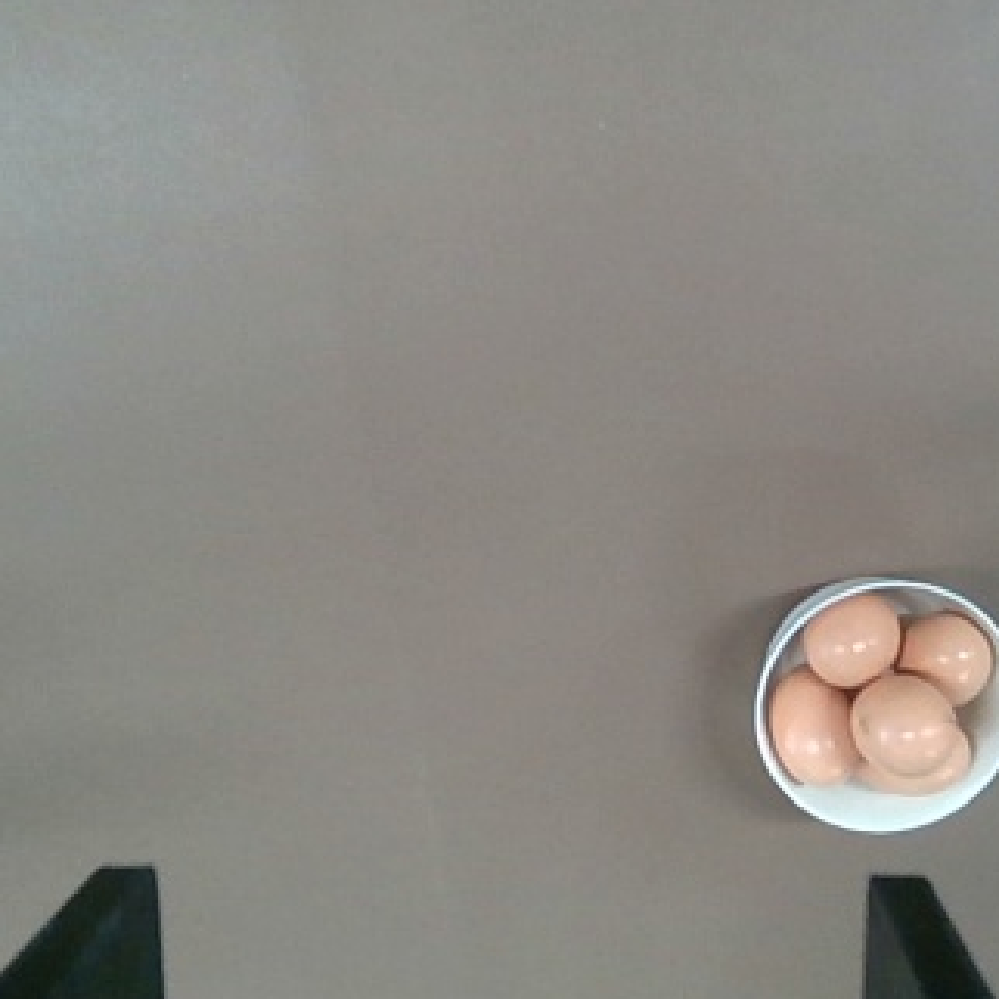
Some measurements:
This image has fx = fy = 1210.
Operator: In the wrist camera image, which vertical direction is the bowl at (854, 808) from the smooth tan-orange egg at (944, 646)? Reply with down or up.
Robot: down
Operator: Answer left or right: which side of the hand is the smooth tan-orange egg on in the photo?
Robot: right
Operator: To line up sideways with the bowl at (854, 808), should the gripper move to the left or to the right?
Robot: right
